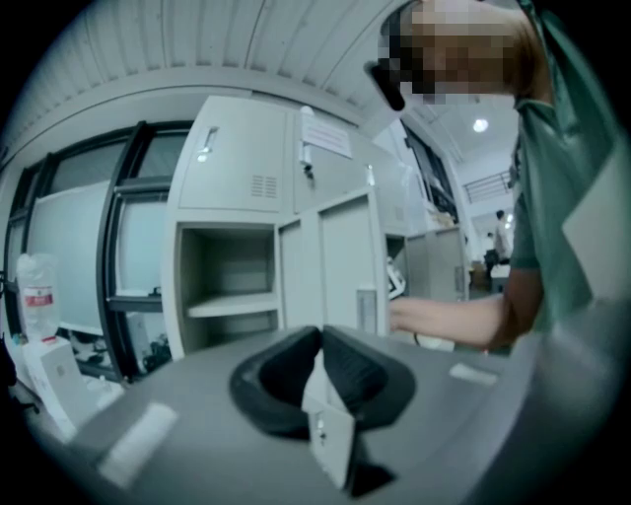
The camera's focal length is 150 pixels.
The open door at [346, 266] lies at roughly 24 centimeters from the camera.
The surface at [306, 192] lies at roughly 40 centimeters from the camera.
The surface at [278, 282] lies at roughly 35 centimeters from the camera.
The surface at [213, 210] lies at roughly 30 centimeters from the camera.
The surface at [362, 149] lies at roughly 55 centimeters from the camera.
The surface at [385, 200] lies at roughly 57 centimeters from the camera.
